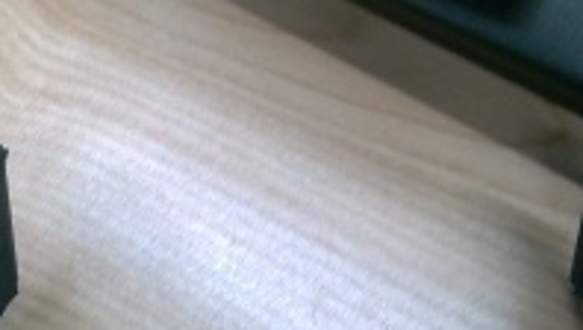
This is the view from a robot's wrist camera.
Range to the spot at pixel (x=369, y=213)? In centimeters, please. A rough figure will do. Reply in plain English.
Measured from the camera, the spot at pixel (x=369, y=213) is 11 centimeters away.
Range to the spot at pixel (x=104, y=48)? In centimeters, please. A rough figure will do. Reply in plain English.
Measured from the camera, the spot at pixel (x=104, y=48) is 12 centimeters away.
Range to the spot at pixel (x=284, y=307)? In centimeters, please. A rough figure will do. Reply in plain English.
Measured from the camera, the spot at pixel (x=284, y=307) is 10 centimeters away.
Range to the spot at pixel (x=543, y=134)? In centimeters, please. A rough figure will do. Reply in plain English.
Measured from the camera, the spot at pixel (x=543, y=134) is 12 centimeters away.
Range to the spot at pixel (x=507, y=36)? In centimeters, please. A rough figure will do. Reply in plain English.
Measured from the camera, the spot at pixel (x=507, y=36) is 11 centimeters away.
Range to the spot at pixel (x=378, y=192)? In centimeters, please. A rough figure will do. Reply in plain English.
Measured from the camera, the spot at pixel (x=378, y=192) is 11 centimeters away.
